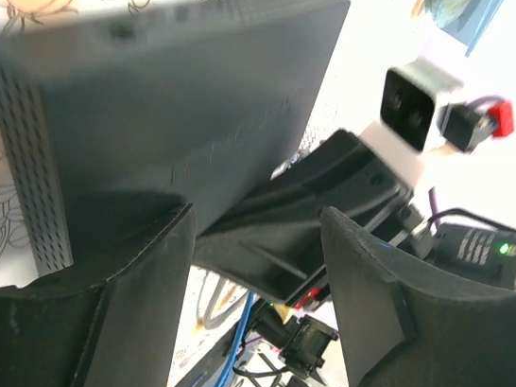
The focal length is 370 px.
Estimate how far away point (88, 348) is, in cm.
6.1
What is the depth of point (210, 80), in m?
0.121
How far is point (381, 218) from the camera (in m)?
0.201
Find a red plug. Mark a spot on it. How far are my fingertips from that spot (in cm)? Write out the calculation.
Where the fingertips would meet: pixel (255, 212), depth ≈ 14.9 cm
Red plug: pixel (503, 112), depth ≈ 19.1 cm
Forward = object depth - fingertip depth = 19.1 - 14.9 = 4.2 cm
Right of the fingertips ≈ 12.8 cm
Down from the fingertips ≈ -4.7 cm
Straight-line distance = √(forward² + right² + down²) = √(4.2² + 12.8² + (-4.7)²) = 14.3 cm
